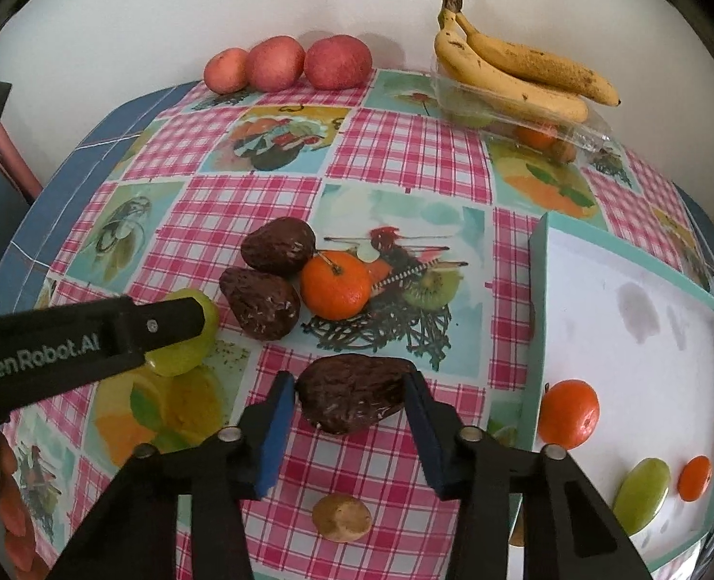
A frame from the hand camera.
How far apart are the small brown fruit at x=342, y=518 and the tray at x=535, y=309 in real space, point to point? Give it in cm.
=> 14.0 centimeters
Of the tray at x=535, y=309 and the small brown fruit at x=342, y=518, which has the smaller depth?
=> the small brown fruit
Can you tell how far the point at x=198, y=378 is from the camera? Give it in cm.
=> 14.5 centimeters
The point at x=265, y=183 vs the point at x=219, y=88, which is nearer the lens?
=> the point at x=265, y=183
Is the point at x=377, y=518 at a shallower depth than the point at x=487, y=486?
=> no
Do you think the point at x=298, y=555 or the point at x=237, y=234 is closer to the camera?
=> the point at x=298, y=555
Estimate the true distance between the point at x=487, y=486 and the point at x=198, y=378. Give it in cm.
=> 15.3 centimeters
